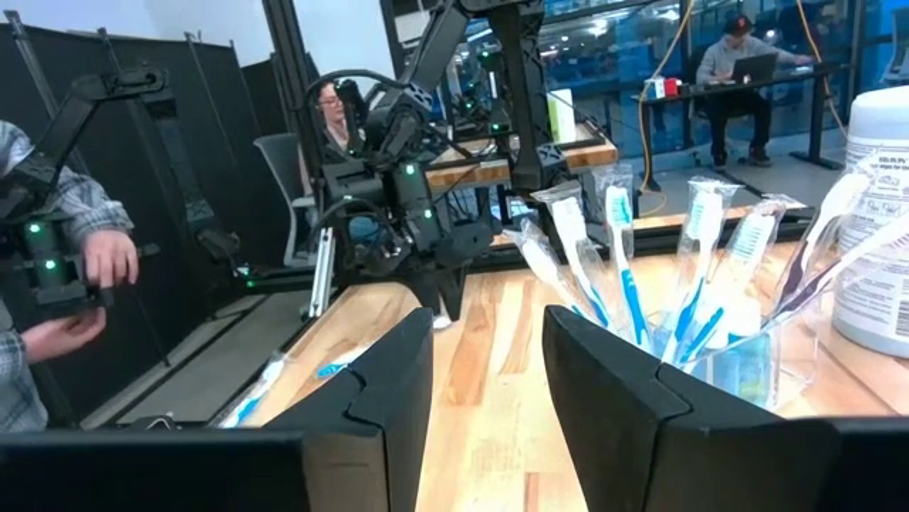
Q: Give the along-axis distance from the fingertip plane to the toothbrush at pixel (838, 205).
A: 21.0 cm
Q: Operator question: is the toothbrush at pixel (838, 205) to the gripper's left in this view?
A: no
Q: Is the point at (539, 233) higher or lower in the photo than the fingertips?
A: higher
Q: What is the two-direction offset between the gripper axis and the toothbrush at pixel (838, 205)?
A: 25.4 cm right, 2.4 cm down
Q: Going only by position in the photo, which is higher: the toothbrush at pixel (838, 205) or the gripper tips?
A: the toothbrush at pixel (838, 205)
